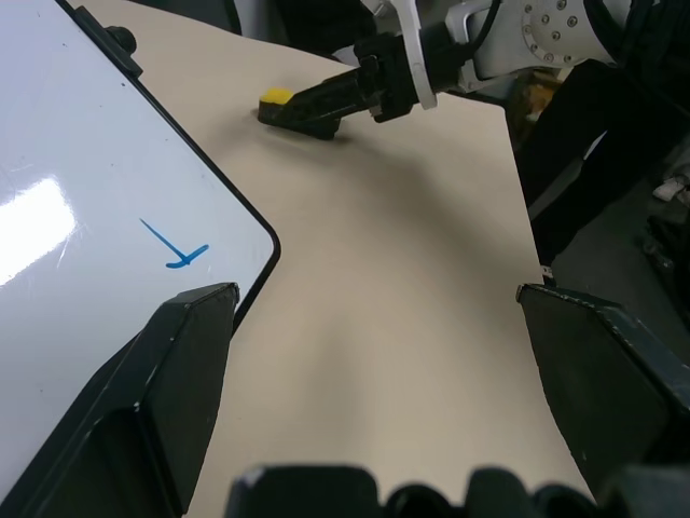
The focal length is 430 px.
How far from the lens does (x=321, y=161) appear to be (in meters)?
0.328

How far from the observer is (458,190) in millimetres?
338

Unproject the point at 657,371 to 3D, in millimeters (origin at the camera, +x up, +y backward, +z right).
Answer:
(-16, -62, 46)

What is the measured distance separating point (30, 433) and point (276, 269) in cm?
13.5

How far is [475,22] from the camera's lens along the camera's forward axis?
27.3 centimetres

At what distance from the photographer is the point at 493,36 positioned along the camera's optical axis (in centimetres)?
27.1

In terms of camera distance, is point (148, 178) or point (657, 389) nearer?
point (657, 389)

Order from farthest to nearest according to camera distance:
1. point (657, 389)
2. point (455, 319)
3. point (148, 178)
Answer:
1. point (455, 319)
2. point (148, 178)
3. point (657, 389)

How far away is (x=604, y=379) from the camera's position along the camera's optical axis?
0.071 metres

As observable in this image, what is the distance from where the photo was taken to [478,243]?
293 millimetres

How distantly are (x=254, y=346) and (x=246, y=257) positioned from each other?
0.041 meters

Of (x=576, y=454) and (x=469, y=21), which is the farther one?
(x=469, y=21)

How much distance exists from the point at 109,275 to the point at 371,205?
0.188m

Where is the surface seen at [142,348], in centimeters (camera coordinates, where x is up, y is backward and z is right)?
(-1.4, -6.6, -3.2)

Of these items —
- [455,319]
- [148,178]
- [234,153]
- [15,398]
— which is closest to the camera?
[15,398]

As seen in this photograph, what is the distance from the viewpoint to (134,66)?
0.184 m

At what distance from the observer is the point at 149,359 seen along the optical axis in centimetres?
6.4

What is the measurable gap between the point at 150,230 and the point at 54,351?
0.184 feet

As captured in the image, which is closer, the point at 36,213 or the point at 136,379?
the point at 136,379

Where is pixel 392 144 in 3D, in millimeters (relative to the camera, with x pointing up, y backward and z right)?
(103, -372, 42)

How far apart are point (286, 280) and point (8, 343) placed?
12.8 cm

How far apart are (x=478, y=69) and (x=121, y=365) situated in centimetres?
29.2

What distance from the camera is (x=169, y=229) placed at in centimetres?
17.0
